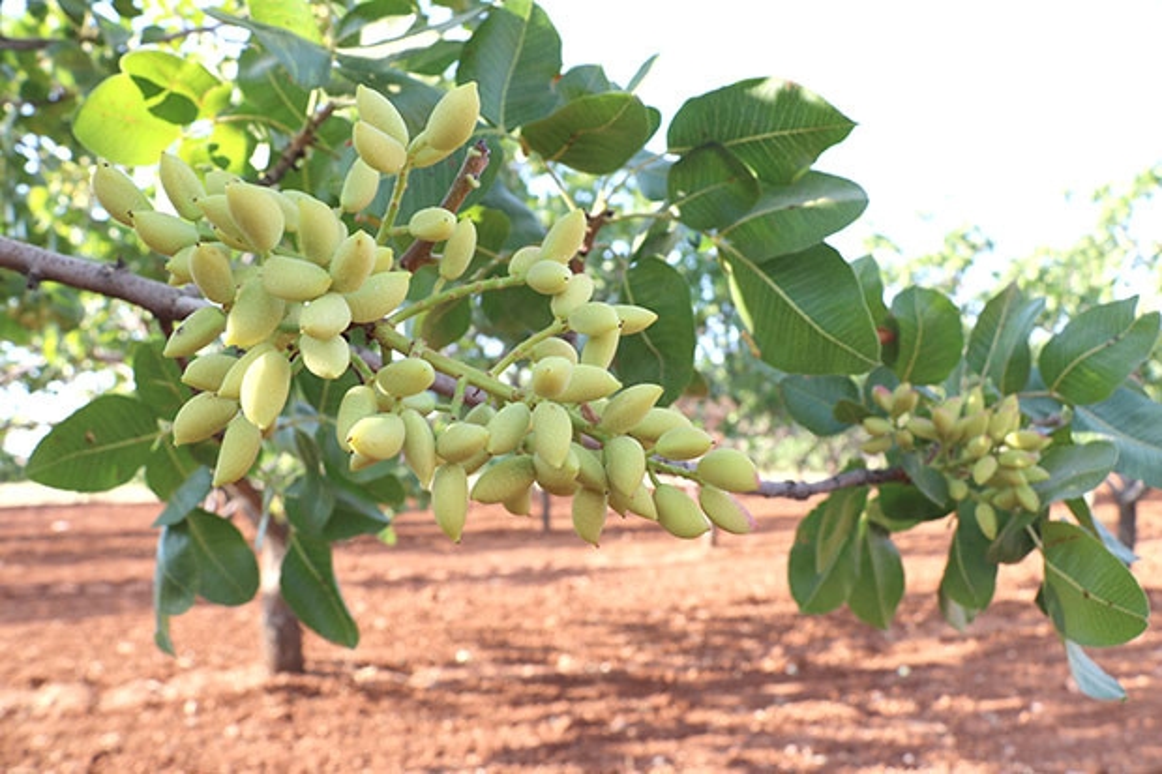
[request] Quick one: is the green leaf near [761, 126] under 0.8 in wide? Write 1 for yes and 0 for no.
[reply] 0
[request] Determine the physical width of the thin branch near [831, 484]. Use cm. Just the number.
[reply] 0.7
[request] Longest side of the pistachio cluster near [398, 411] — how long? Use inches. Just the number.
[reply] 8.3
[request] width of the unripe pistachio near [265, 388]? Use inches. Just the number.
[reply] 0.5
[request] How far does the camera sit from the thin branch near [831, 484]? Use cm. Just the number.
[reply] 72.8
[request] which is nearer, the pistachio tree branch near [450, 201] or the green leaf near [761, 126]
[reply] pistachio tree branch
